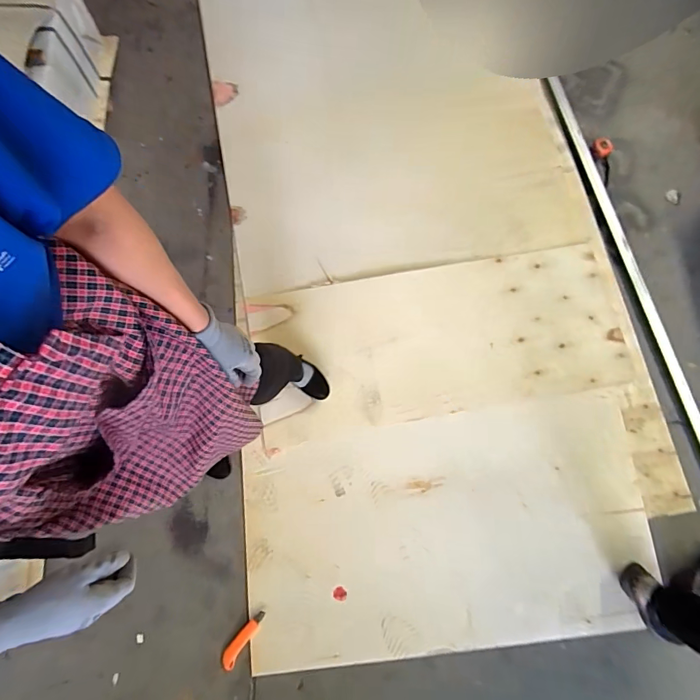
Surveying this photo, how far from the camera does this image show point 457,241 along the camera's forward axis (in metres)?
1.446

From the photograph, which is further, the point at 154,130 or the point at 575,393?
the point at 154,130

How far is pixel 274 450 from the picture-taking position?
130.3 cm

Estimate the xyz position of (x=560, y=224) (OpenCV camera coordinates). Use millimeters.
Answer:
(769, -457, 1493)

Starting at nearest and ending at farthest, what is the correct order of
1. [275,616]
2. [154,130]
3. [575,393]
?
[275,616] < [575,393] < [154,130]

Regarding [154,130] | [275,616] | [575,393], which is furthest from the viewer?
[154,130]

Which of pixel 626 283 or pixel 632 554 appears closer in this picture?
pixel 632 554

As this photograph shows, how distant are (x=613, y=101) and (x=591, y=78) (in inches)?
4.90

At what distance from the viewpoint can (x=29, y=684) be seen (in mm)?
1188

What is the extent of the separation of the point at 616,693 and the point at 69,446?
5.105 ft

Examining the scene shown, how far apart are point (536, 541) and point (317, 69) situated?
1894 millimetres

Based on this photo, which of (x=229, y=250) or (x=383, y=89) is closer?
(x=229, y=250)

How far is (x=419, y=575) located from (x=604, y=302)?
111.9 centimetres

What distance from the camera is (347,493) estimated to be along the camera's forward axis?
1286 millimetres

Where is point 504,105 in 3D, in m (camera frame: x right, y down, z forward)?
(0.593, -0.937, 1.568)

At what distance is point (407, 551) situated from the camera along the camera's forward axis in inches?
50.04

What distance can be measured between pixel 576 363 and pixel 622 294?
0.328 metres

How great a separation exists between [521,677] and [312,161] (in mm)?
1852

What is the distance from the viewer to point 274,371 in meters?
0.916

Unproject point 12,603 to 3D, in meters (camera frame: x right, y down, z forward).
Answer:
(-0.346, 0.260, 0.419)

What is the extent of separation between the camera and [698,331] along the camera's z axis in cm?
144.3

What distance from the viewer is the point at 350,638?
1204 millimetres

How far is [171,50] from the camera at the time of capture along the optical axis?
161.5cm
